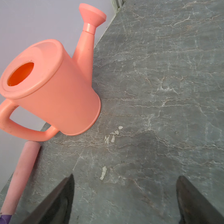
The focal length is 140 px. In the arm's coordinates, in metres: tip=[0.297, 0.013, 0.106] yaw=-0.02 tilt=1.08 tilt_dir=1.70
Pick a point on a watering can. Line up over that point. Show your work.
Watering can: at (50, 88)
Where the gripper would land: (140, 196)
Error right in the picture ≈ -0.086 m
Error up in the picture ≈ 0.100 m
Picture right, in the arm's axes = (cos(yaw), sin(yaw)) = (cos(-0.02), sin(-0.02)) = (1.000, -0.020)
Picture up, in the arm's axes = (-sin(yaw), cos(yaw)) = (0.020, 1.000)
Move = error right × picture right + error up × picture up = -0.086 × (1.000, -0.020) + 0.100 × (0.020, 1.000) = (-0.084, 0.102) m
Target = tip + move = (0.297, 0.013) + (-0.084, 0.102) = (0.213, 0.115) m
Distance to move = √((-0.084)² + 0.102²) = 0.132 m
Lined up before moving (within 0.02 m)? 0.132 ≥ 0.02, so no
